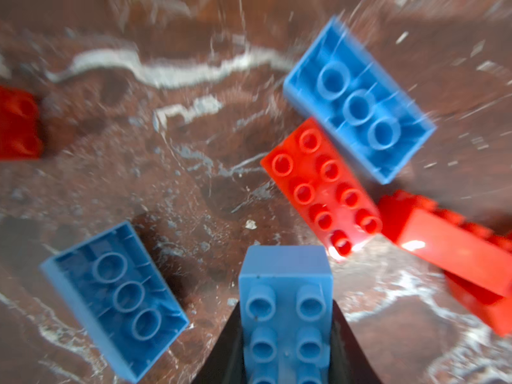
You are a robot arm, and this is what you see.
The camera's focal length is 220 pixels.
Q: Along its longest axis, how long is the blue lego at x=106, y=277? Give it in mm. Roughly is fine. Use a full sentence.
A: The true length of the blue lego at x=106, y=277, not its pixel size, is 64 mm.
Q: Range to the blue lego at x=106, y=277? Give it in mm. Roughly is fine. Use a full sentence.
A: The z-distance from the camera to the blue lego at x=106, y=277 is 103 mm.
